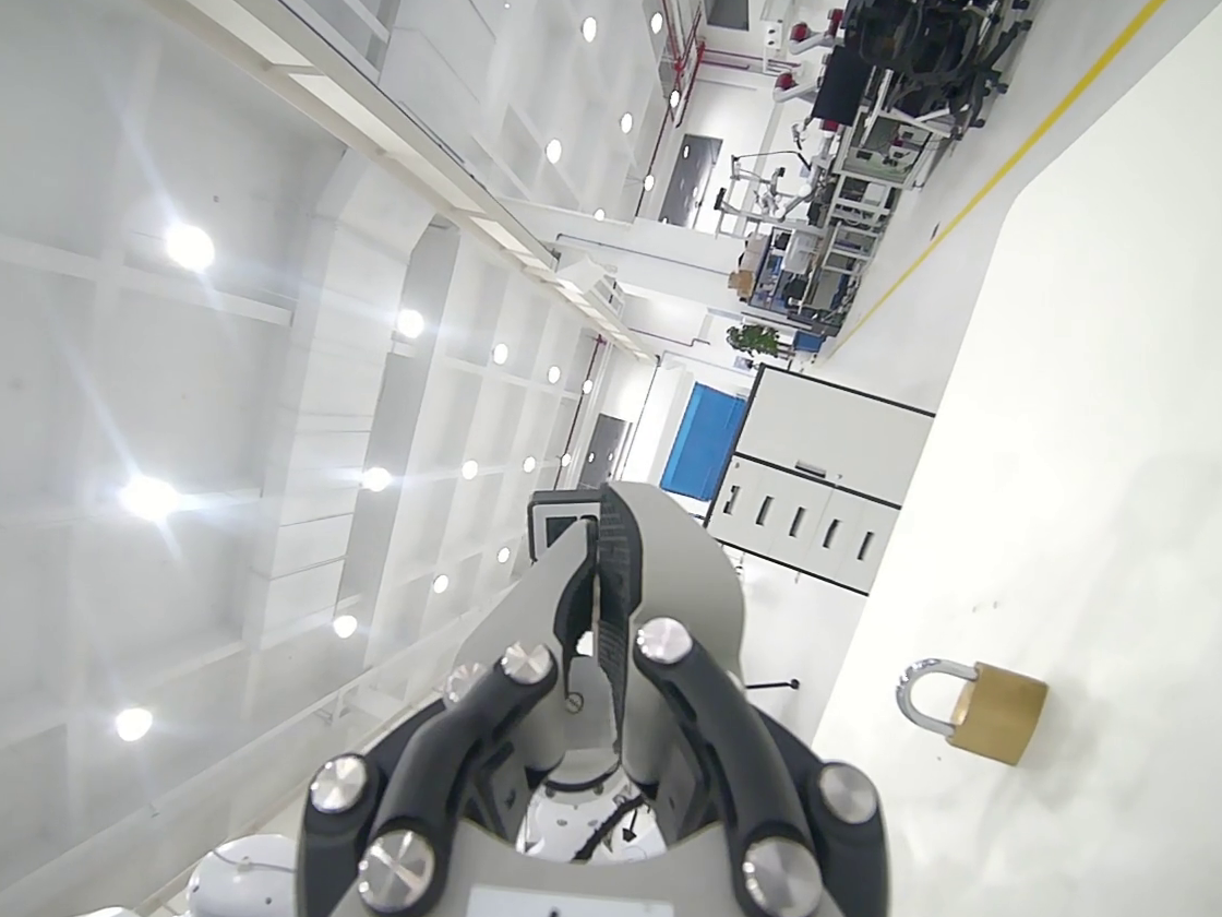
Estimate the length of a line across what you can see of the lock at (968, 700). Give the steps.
Real size ≈ 4.3 cm
Edge pixels: (954, 746), (980, 662)
Size in pixels = √((980 − 954)² + (746 − 662)²) = 88 px
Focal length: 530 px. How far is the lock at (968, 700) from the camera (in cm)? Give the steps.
Distance from the camera = focal length × real size ÷ size in pixels = 530 × 4.3 ÷ 88 = 25.9 cm
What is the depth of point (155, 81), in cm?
212.9
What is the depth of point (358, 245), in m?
3.279
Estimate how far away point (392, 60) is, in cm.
304.1
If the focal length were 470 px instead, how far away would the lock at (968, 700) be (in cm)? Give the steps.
Distance from the camera = focal length × real size ÷ size in pixels = 470 × 4.3 ÷ 88 = 23.0 cm
